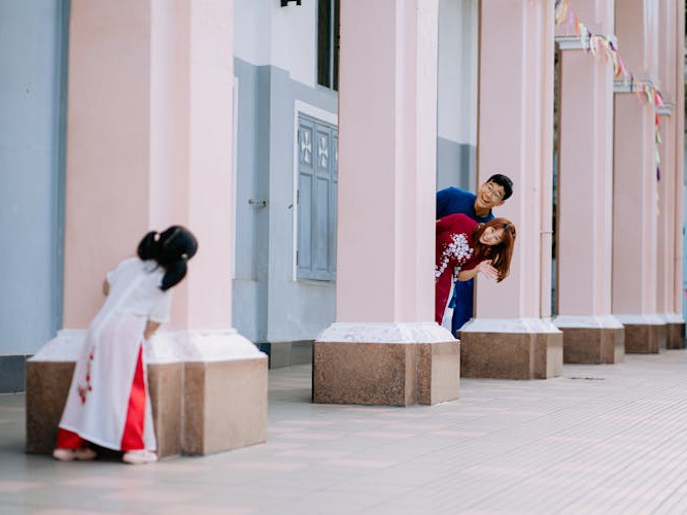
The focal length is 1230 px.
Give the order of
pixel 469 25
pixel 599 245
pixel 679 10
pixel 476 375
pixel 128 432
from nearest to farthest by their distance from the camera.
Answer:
1. pixel 128 432
2. pixel 476 375
3. pixel 599 245
4. pixel 469 25
5. pixel 679 10

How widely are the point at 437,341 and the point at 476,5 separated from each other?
11266 millimetres

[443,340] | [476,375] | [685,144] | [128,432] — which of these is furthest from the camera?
[685,144]

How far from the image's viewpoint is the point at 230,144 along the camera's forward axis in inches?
254

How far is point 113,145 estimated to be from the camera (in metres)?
6.06

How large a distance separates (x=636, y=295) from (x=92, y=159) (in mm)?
13765

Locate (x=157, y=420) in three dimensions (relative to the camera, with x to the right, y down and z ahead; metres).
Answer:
(-0.87, 0.76, 5.74)

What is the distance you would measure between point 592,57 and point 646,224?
4772 millimetres

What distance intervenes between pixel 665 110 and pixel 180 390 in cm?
1680

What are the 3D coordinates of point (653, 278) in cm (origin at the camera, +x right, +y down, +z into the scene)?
(486, 33, 1917)

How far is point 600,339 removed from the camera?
47.8ft

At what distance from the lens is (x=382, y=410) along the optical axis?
27.0ft

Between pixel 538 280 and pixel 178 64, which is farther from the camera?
pixel 538 280

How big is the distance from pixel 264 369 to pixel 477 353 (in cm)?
556

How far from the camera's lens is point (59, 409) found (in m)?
5.89

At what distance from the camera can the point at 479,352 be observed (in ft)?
38.3

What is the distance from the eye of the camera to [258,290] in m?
12.8

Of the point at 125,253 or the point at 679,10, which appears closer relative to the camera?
the point at 125,253

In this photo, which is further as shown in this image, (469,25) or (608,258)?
(469,25)

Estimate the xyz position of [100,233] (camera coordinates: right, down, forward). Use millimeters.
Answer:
(-1199, -119, 6056)

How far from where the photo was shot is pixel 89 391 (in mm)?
5645

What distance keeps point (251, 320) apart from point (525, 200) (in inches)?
121

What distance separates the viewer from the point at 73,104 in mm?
6187
